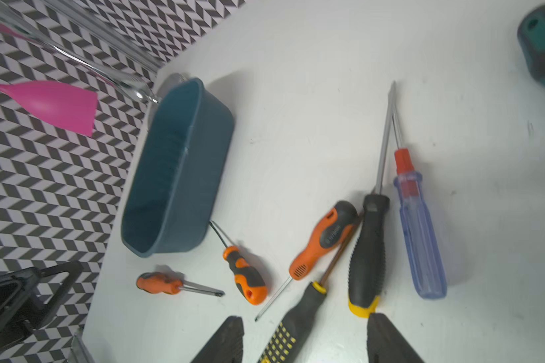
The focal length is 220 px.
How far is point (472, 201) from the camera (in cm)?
15.0
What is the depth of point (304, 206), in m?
0.232
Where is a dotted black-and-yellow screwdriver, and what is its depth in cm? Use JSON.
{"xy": [279, 345], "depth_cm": 18.8}
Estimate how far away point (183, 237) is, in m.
0.291
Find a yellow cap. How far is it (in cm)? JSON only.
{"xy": [361, 311], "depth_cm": 15.9}
